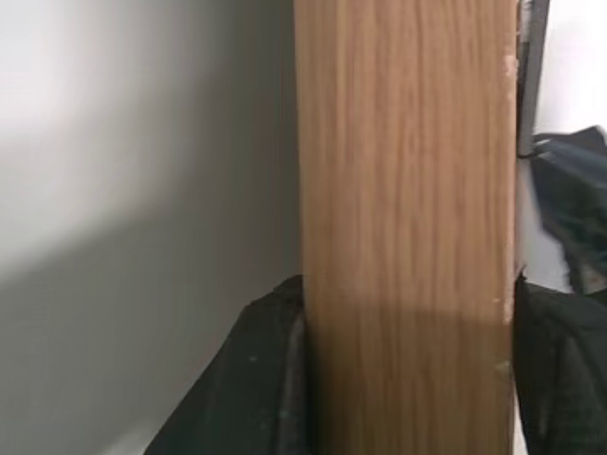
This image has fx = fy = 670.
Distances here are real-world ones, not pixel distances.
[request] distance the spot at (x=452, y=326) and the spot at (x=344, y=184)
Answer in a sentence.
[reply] The actual distance between the spot at (x=452, y=326) and the spot at (x=344, y=184) is close to 2.1cm.
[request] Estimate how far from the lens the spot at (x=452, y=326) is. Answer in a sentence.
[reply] Along the camera's viewing axis, the spot at (x=452, y=326) is 7.8cm out.
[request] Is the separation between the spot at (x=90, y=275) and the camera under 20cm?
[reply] yep
